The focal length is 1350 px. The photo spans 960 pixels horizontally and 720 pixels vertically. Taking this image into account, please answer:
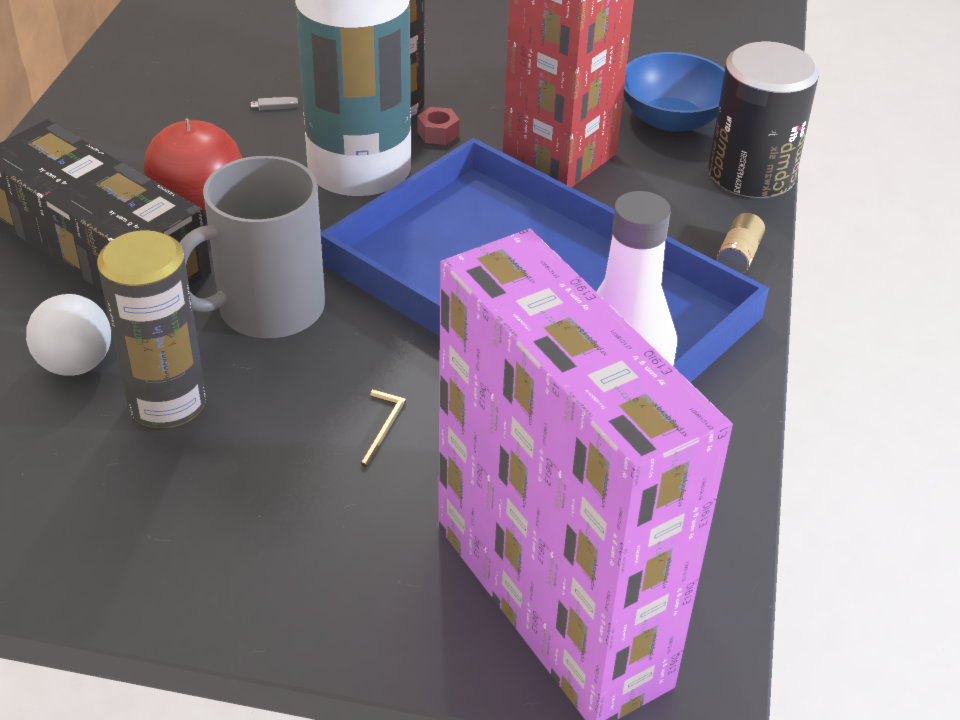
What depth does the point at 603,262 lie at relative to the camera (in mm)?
1057

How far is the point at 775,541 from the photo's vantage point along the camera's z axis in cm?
85.9

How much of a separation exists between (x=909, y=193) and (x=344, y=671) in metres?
2.243

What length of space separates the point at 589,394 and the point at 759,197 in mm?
538

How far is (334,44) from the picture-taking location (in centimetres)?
102.4

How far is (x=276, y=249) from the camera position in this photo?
3.063ft

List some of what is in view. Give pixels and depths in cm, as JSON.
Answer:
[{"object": "mug", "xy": [263, 252], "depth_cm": 93.3}, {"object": "box", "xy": [86, 201], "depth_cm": 100.0}]

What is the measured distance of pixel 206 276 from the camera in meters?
1.037

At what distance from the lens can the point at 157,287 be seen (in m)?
0.833

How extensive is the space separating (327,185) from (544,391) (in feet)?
1.682

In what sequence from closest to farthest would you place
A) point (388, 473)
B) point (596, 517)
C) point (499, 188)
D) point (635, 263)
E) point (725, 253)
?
1. point (596, 517)
2. point (635, 263)
3. point (388, 473)
4. point (725, 253)
5. point (499, 188)

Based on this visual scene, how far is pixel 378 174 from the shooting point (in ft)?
3.636

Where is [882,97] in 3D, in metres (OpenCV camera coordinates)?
(0.897, -0.585, 3.010)

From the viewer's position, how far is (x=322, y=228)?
3.558 ft

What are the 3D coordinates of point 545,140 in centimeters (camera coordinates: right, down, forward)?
(5.4, -18.1, 111.4)

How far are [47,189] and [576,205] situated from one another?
40.8 centimetres

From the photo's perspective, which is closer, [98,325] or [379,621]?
[379,621]

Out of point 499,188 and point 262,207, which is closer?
point 262,207
